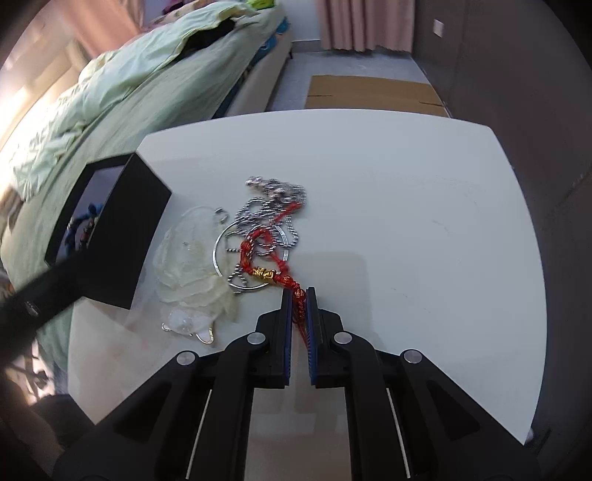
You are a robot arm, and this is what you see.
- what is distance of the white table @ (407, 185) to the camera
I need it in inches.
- 6.0 inches
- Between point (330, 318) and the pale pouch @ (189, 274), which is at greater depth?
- the pale pouch @ (189, 274)
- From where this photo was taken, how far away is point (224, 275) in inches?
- 5.8 inches
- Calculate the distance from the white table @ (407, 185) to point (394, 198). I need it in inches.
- 0.7 inches
